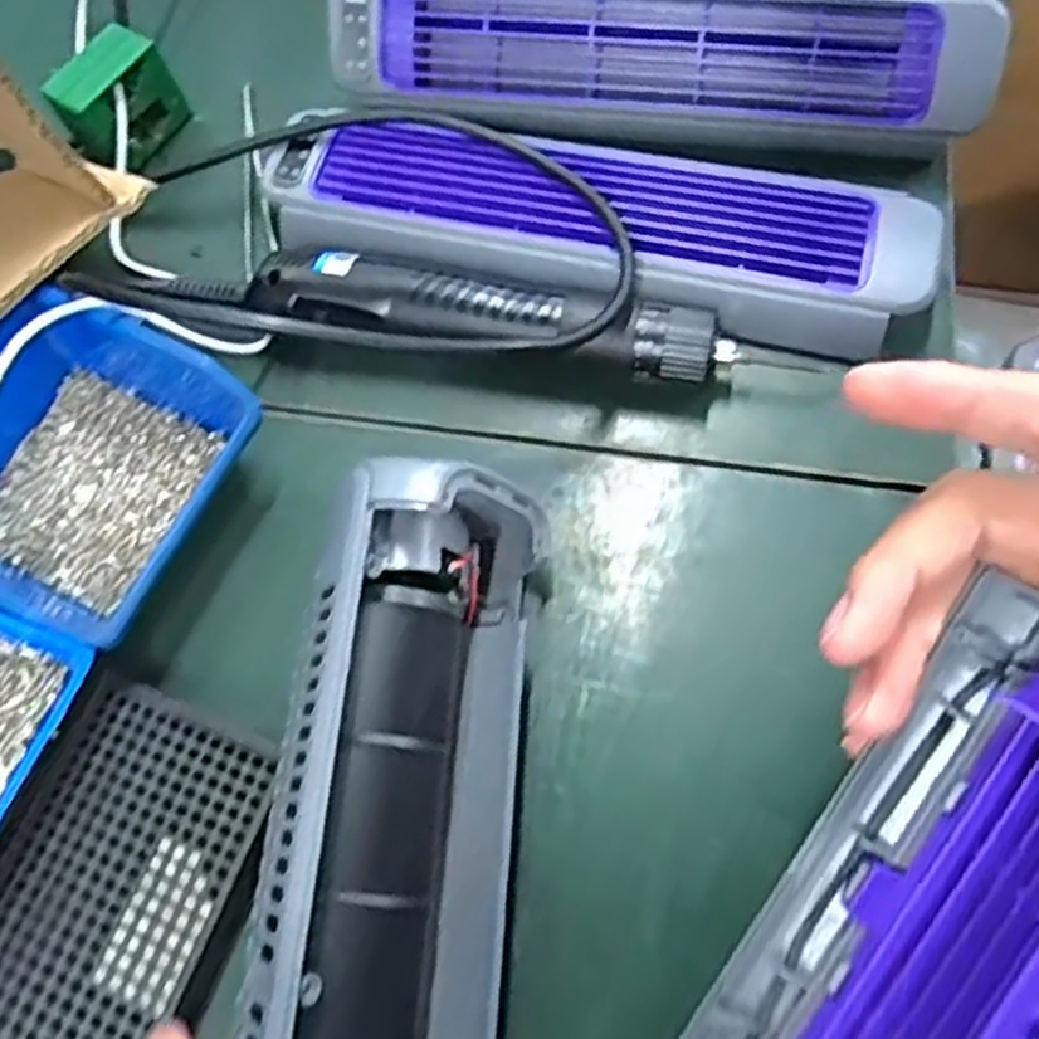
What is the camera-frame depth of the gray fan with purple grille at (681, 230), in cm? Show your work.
Edge pixels: (262, 165), (936, 286)
Actual size parallel to the image plane ≈ 30.3 cm
Size in the image = √((936 - 262)² + (286 - 165)²) = 685 px
Focal length ≈ 990 px
Depth = focal length × actual size / size in the image = 990 × 30.3 / 685 = 43.8 cm
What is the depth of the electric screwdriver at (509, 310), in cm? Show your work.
Edge pixels: (253, 276), (833, 371)
Actual size parallel to the image plane ≈ 24.3 cm
Size in the image = √((833 - 253)² + (371 - 276)²) = 588 px
Depth = focal length × actual size / size in the image = 990 × 24.3 / 588 = 40.9 cm
